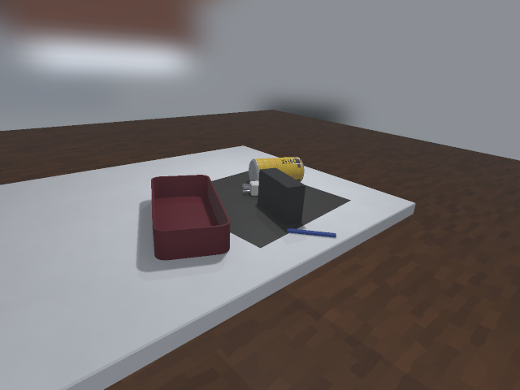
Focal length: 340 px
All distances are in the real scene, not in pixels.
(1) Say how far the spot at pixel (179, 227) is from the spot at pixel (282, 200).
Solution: ~192 mm.
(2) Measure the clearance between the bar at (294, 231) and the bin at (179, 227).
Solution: ~111 mm.
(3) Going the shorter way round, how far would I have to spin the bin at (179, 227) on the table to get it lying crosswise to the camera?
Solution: ~73 degrees.
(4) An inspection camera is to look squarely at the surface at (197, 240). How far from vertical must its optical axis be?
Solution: ~90 degrees.
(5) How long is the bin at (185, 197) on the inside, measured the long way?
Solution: ~234 mm.
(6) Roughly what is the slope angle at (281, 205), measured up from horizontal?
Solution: ~90 degrees.
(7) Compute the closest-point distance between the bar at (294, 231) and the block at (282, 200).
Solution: ~20 mm.
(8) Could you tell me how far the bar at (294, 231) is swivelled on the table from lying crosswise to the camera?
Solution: ~7 degrees.
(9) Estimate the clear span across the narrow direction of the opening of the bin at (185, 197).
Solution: ~110 mm.
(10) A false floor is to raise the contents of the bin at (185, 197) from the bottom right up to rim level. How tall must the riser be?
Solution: ~46 mm.
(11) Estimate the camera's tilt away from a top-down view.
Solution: ~68 degrees.
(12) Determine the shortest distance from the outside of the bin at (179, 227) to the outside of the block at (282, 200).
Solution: ~97 mm.
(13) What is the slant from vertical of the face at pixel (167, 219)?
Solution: ~90 degrees.
